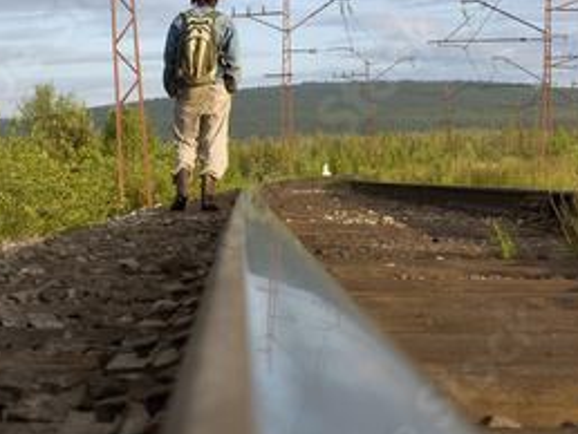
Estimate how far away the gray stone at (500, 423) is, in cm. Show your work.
Edge pixels: (480, 423), (521, 423)
Physical size: about 7.8 cm
Size in pixels = 521 - 480 = 41 px
Focal length: about 1060 px
Depth = focal length * physical size / size in pixels = 1060 * 7.8 / 41 = 201.7 cm
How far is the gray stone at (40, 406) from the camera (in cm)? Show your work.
Edge pixels: (5, 409), (69, 409)
Physical size: about 11.7 cm
Size in pixels = 69 - 5 = 64 px
Depth = focal length * physical size / size in pixels = 1060 * 11.7 / 64 = 193.8 cm
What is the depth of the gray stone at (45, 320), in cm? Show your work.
Edge pixels: (28, 321), (63, 323)
Physical size: about 10.8 cm
Size in pixels = sqrt((63 - 28)^2 + (323 - 321)^2) = 35 px
Depth = focal length * physical size / size in pixels = 1060 * 10.8 / 35 = 327.1 cm
